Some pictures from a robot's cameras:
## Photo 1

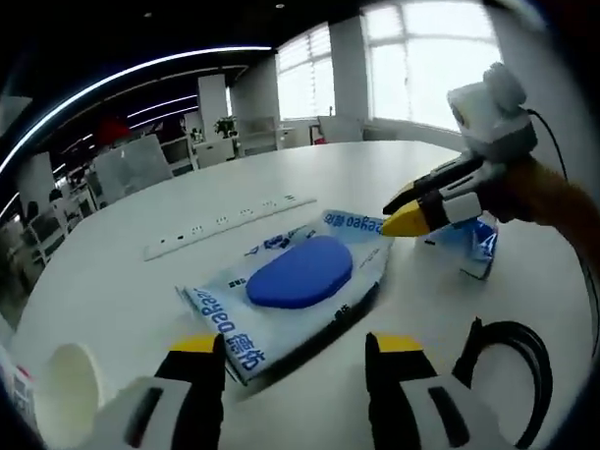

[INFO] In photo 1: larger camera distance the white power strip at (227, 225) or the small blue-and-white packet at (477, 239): white power strip
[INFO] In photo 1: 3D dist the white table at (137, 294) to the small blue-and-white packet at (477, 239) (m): 0.42
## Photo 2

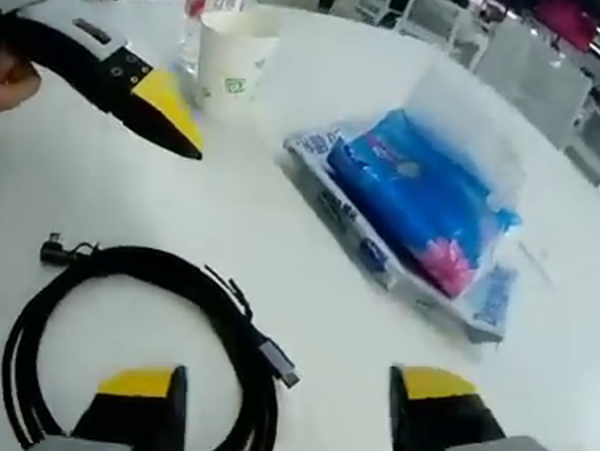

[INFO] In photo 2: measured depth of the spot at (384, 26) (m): 2.74
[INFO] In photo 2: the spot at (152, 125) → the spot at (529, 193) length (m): 0.48
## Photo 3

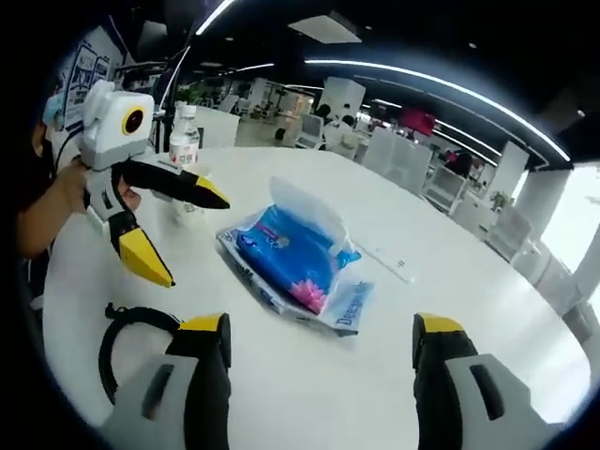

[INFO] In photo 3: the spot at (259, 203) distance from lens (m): 0.38
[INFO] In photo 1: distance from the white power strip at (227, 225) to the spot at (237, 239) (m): 0.05
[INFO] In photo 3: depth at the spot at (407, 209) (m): 0.61
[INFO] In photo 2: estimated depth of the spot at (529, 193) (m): 0.41
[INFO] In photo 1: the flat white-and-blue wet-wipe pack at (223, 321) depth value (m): 0.13
